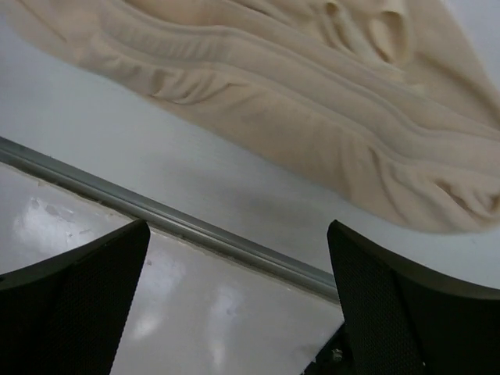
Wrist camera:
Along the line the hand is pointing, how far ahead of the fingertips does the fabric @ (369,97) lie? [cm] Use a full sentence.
Along where the gripper points, the separation between its tips and the fabric @ (369,97) is 11.7 centimeters.
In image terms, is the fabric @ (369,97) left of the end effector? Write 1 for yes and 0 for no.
0
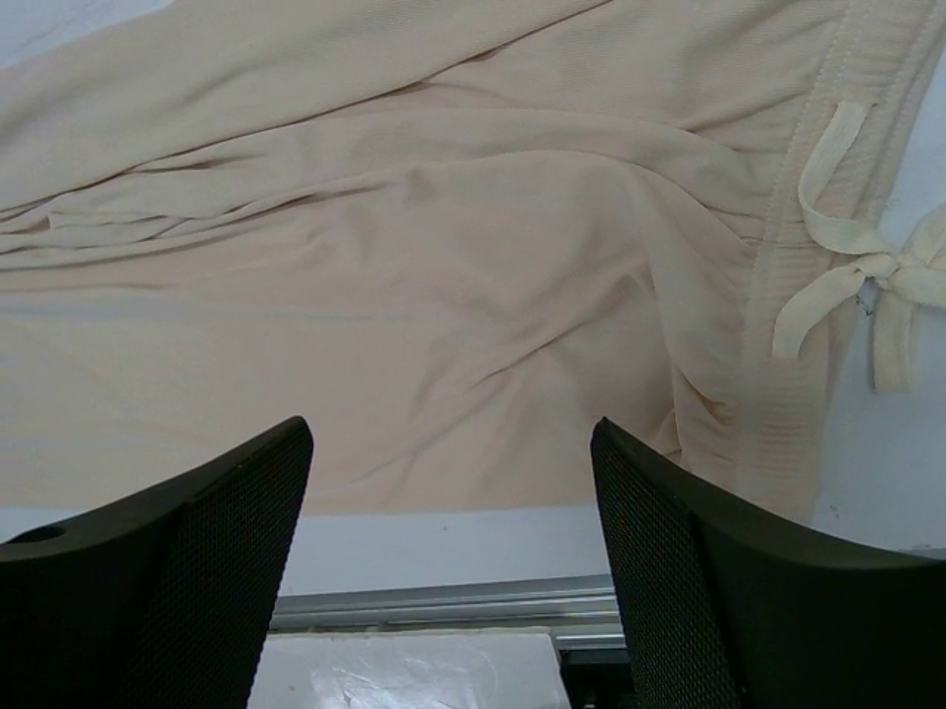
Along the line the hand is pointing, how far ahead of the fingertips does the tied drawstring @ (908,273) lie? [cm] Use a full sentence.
Along where the gripper points, the separation between its tips and the tied drawstring @ (908,273) is 9.9 centimeters.
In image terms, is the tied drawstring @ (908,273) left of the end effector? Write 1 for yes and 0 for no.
0
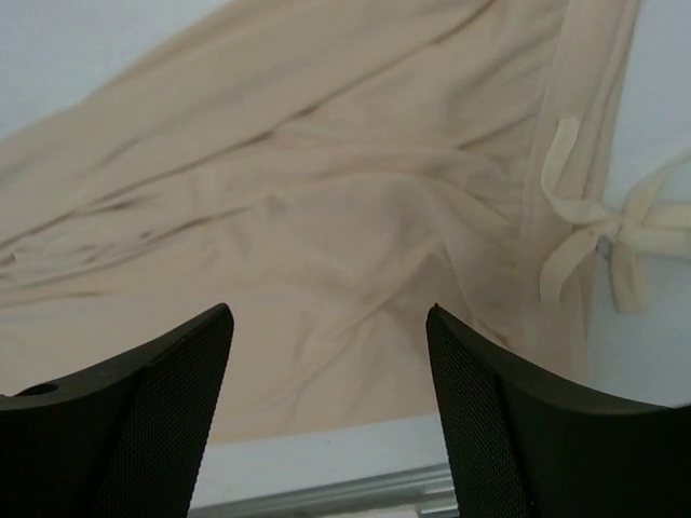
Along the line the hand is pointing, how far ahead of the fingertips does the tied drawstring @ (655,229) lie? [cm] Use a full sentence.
Along where the gripper points, the separation between its tips and the tied drawstring @ (655,229) is 8.8 centimeters.
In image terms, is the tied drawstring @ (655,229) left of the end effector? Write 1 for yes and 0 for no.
0
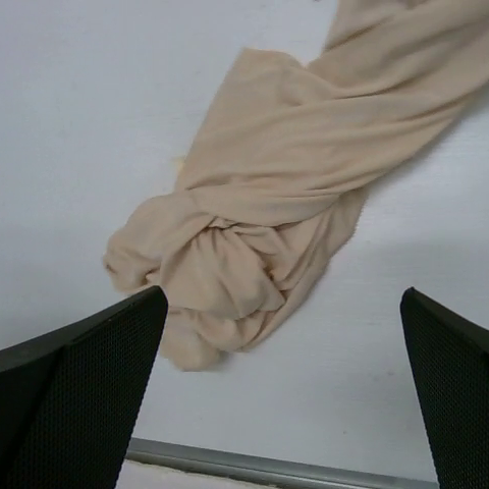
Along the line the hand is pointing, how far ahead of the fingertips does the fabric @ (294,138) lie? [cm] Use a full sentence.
Along where the gripper points, the separation between its tips and the fabric @ (294,138) is 24.0 centimeters.
